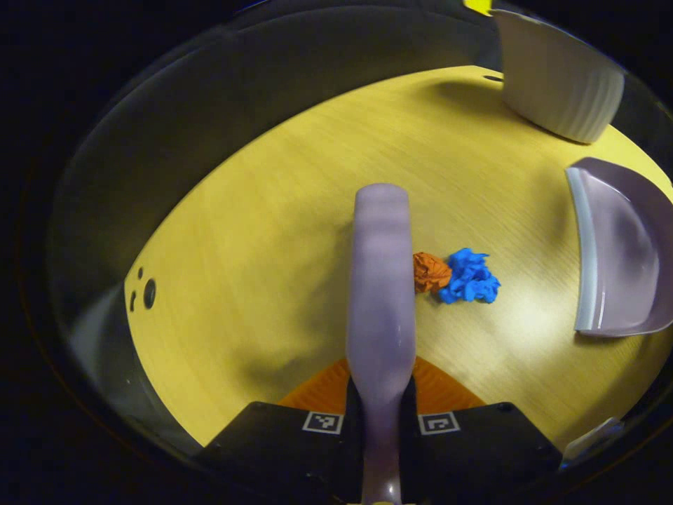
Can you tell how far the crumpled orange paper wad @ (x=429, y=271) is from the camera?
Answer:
Roughly 5.6 inches.
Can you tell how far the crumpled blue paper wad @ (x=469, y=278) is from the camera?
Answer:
Roughly 5.2 inches.
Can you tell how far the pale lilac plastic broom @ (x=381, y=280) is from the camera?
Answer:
Roughly 4.3 inches.
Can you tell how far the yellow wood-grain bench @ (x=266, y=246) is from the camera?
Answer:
Roughly 8.5 inches.
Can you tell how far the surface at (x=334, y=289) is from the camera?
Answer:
Roughly 7.0 inches.
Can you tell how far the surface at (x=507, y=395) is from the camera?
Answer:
Roughly 3.8 inches.
